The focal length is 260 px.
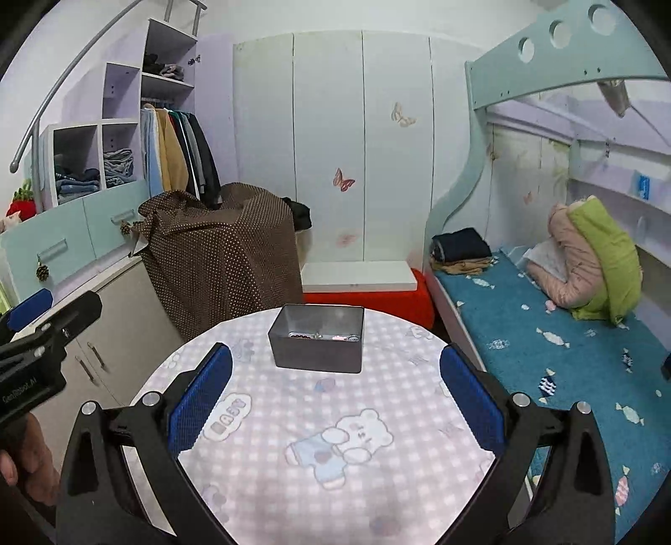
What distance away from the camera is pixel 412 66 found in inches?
41.93

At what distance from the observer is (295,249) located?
3.920ft

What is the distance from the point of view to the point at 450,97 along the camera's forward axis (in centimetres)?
111.9

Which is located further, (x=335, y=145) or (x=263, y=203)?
(x=335, y=145)

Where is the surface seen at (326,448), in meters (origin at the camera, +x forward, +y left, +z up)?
(0.265, 0.011, -0.216)

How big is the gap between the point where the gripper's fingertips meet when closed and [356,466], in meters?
0.219

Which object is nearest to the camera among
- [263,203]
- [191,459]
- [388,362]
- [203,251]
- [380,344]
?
[191,459]

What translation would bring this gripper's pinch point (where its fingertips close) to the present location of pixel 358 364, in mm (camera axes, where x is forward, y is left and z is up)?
(247, -34, -103)

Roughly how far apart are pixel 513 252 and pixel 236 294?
5.156 ft

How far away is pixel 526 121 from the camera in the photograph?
3.479 feet

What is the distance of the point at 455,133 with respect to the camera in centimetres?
121.2

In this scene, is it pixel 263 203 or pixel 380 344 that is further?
pixel 263 203

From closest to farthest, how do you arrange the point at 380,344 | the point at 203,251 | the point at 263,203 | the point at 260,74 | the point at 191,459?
the point at 191,459, the point at 380,344, the point at 203,251, the point at 263,203, the point at 260,74

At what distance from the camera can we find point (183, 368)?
1.271 feet

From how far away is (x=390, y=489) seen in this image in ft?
0.678

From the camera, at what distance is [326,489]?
21.3 cm

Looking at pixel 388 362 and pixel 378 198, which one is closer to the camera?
pixel 388 362

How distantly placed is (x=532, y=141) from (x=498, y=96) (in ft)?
1.946

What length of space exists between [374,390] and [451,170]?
137.3 cm

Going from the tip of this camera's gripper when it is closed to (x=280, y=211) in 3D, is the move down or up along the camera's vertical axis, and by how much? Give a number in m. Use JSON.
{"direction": "up", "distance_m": 0.302}

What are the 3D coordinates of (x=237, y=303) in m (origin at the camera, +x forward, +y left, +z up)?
(0.827, 0.331, -0.102)

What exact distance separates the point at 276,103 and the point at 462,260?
134.1 centimetres

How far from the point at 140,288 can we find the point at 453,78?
188.0 cm

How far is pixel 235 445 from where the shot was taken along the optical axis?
10.38 inches

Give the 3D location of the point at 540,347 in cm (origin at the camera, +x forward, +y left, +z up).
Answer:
(70.2, -75.6, -27.3)

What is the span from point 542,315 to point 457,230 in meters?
0.747

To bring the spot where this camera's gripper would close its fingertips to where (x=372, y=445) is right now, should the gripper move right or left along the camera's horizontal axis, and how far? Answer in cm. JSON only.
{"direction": "right", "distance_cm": 4.4}
